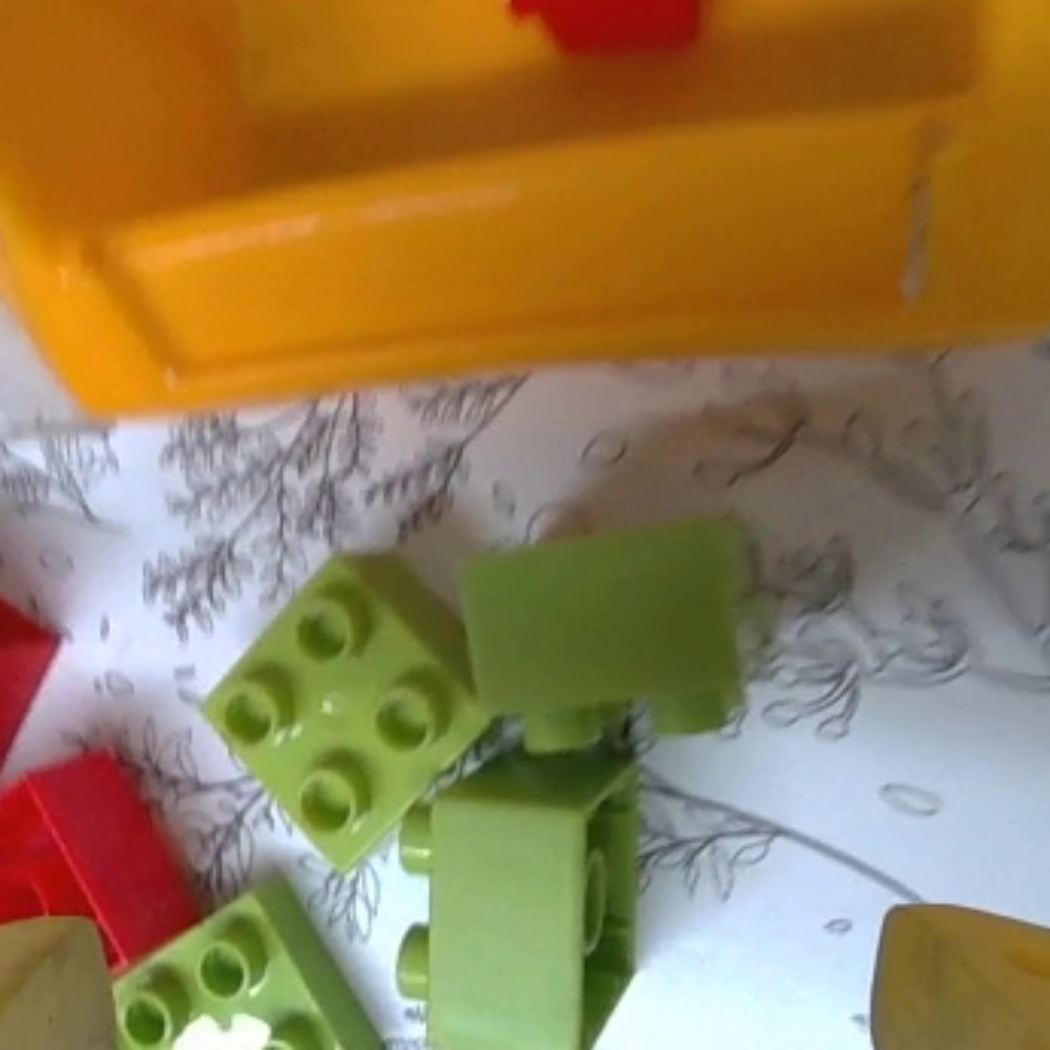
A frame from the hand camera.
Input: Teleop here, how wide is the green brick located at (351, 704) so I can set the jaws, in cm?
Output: Approximately 3.4 centimetres.
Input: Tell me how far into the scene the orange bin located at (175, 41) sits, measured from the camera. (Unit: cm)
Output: It's 16.1 centimetres away.
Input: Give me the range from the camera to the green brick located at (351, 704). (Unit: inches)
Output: It's roughly 6.3 inches from the lens.
